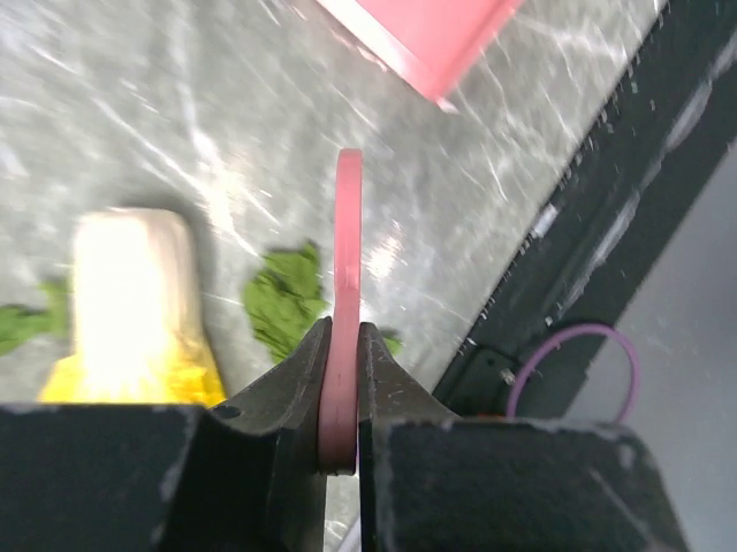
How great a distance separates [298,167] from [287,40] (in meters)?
0.089

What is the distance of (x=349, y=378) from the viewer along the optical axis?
0.096 metres

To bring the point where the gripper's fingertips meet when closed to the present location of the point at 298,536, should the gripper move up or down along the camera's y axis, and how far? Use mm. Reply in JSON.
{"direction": "down", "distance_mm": 24}

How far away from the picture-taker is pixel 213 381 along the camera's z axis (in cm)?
33.6

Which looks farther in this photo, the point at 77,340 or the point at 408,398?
the point at 77,340

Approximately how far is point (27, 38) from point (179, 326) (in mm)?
220

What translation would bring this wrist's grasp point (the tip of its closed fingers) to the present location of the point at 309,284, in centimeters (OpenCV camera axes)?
(-3.9, -1.3, 20.5)

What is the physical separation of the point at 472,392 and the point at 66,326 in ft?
1.119

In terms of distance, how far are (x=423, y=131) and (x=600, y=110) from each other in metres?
0.148

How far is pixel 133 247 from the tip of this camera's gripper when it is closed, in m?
0.194

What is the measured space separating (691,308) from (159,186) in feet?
1.556

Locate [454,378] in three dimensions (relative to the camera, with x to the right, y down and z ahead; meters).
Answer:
(0.079, 0.090, 0.407)

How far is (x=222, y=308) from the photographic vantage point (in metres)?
0.365

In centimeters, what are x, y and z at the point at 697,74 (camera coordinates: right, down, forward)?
(26.7, -16.6, 36.0)

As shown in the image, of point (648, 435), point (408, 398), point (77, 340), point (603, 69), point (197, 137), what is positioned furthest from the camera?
point (648, 435)

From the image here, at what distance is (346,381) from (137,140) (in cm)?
30.8

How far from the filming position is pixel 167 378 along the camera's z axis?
296 mm

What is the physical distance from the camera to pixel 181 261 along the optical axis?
30.3 centimetres

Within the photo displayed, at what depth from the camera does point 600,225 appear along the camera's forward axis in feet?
1.260

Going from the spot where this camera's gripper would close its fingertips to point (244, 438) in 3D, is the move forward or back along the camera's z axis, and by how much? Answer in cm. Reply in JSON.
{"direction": "back", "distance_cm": 10.7}

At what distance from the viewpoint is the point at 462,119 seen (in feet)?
1.149

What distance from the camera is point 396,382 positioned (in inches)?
3.57

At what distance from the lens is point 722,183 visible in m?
0.387

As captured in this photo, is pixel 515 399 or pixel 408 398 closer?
pixel 408 398

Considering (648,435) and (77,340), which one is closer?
(77,340)

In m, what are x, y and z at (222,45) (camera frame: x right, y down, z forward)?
(-0.102, -0.166, 0.317)

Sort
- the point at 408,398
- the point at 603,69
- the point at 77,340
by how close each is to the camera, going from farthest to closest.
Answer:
the point at 603,69, the point at 77,340, the point at 408,398
